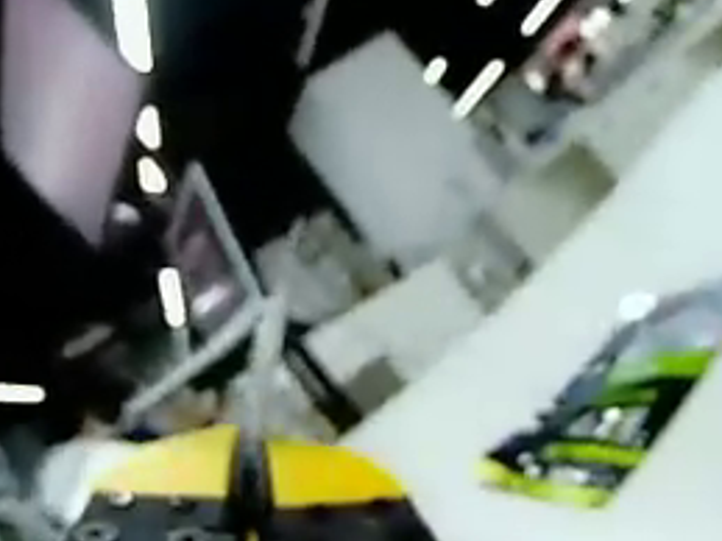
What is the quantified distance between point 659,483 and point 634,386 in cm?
9.2

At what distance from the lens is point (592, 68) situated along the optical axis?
4.26m

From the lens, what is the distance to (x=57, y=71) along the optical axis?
858mm

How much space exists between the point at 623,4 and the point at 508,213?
236.5 centimetres

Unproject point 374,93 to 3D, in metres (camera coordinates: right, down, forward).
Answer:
(0.131, -1.397, 4.582)

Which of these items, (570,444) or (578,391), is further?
(578,391)

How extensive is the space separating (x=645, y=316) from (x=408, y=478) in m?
0.19

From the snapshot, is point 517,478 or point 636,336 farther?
point 636,336

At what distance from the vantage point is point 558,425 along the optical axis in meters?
0.31

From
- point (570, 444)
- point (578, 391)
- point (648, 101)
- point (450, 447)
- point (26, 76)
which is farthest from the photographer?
point (648, 101)

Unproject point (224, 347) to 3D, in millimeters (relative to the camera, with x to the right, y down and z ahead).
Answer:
(-199, 116, 861)

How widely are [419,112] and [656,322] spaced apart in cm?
437.5

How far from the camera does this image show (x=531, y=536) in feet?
0.75

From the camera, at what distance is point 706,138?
23.69 inches

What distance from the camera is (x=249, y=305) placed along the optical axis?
858 mm

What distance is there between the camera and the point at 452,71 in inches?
185.50

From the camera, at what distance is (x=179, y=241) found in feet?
3.52

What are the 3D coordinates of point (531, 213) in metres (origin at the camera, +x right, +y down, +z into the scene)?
(0.917, -0.281, 3.093)

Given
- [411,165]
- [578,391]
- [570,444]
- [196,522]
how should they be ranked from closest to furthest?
[196,522] → [570,444] → [578,391] → [411,165]

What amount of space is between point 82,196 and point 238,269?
0.45 m

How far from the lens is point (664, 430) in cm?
22.5

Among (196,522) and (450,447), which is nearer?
(196,522)

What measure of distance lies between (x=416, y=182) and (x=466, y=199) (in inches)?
15.86
